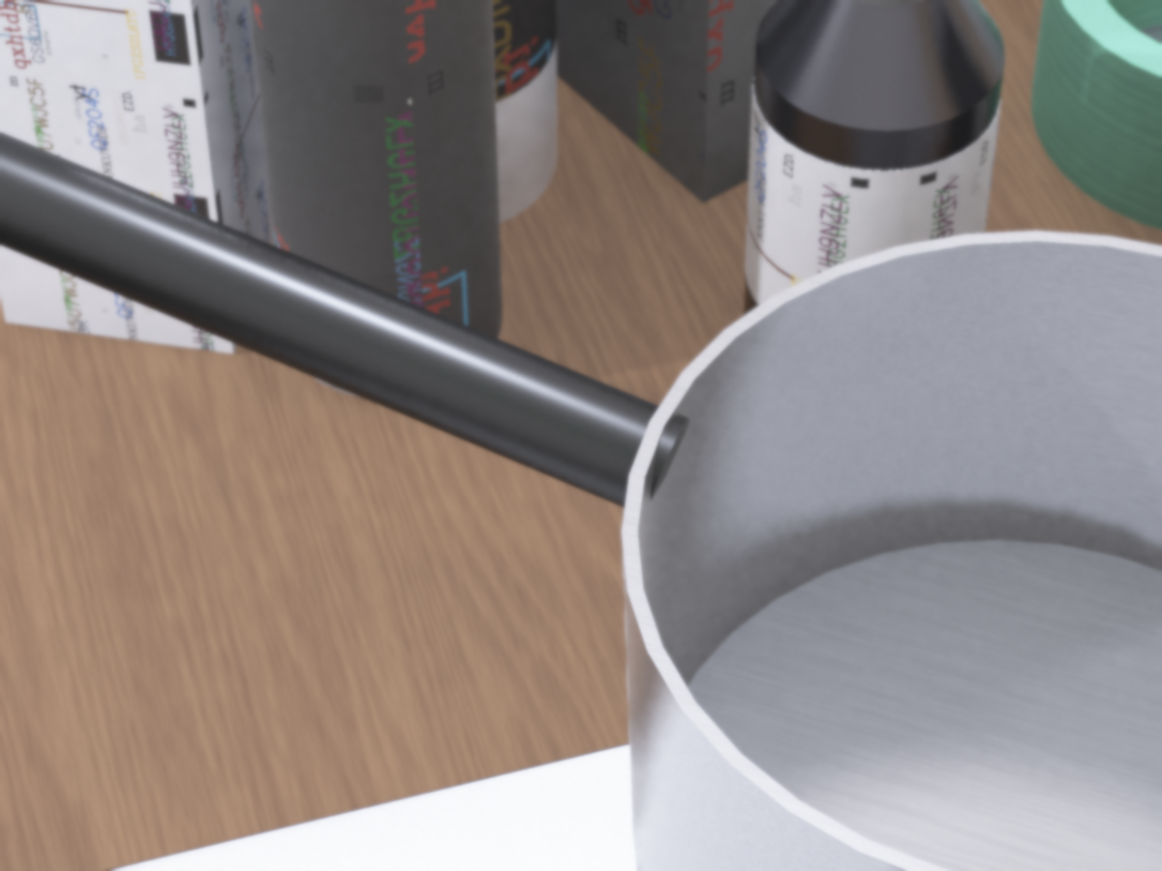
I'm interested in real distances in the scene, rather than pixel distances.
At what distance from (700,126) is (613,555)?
123mm

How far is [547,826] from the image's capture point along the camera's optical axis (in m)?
0.682

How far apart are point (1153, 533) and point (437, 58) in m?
0.191

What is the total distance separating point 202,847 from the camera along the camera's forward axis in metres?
0.679

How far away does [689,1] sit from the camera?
2.534 feet

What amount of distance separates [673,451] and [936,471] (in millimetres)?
98

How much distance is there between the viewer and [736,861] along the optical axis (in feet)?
1.948

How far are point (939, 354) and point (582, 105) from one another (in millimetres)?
185

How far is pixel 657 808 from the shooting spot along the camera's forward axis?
62.2 cm

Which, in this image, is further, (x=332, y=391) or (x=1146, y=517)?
(x=332, y=391)

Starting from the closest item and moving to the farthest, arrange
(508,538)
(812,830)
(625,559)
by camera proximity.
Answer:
(812,830) < (625,559) < (508,538)

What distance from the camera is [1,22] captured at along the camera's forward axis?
71.3 centimetres

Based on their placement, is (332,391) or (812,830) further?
(332,391)

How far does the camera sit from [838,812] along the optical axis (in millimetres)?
678

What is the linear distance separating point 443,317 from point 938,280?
107 millimetres

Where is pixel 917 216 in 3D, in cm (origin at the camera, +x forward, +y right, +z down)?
(72.6, 7.6, -5.0)

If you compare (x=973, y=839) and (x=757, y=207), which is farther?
(x=757, y=207)

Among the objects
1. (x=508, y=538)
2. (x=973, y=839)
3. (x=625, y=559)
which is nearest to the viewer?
(x=625, y=559)

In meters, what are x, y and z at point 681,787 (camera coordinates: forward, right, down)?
(0.600, 0.019, 0.066)

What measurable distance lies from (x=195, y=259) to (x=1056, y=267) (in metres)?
0.179

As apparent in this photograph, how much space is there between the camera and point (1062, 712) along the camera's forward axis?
696 millimetres

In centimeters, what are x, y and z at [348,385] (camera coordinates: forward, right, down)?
(64.1, -4.6, -1.0)

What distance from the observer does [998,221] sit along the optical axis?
0.809 meters
